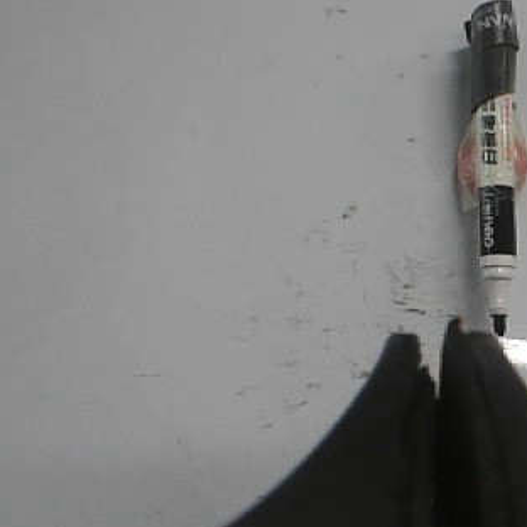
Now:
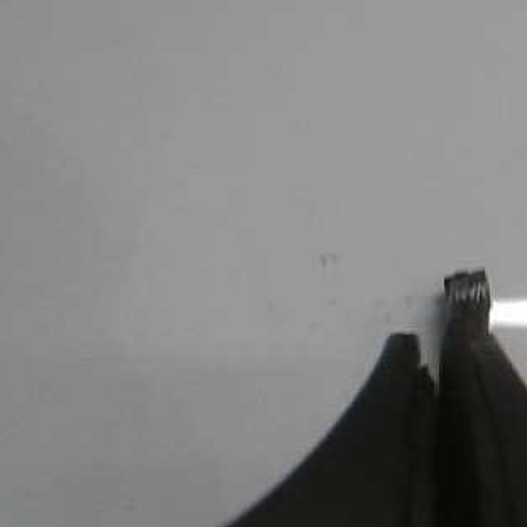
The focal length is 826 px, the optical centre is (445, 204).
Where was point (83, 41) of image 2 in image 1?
out of view
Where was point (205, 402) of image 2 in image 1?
[192, 158]
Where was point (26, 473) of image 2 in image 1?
out of view
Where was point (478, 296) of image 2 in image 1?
[503, 43]
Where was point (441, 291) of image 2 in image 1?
[460, 42]
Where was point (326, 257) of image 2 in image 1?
[331, 6]
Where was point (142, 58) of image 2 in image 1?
out of view
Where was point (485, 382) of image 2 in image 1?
on the gripper
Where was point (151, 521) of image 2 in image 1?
[126, 285]
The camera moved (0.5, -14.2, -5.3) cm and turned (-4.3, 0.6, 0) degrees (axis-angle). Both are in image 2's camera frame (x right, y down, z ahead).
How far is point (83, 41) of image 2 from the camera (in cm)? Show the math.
In image 1: out of view, so can't triangulate
Depth ≈ 43.1 cm
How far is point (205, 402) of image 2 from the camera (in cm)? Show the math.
In image 1: (192, 158)
Lens distortion: small
With the camera's turn undone = (192, 158) rotated by (4.3, -0.6, 0) degrees = (181, 95)
Shift in y = 95 - 402 = -307 px
Pixels from centre = 95 - 204 = -109 px
Depth = (focal length · move down - pixels from centre · move ahead) / shift = (826 · (-14.2) - (-109) · (-5.3)) / (-307) = (-11729.2 - 577.7) / (-307) = -12306.9 / (-307) = 40.1 cm
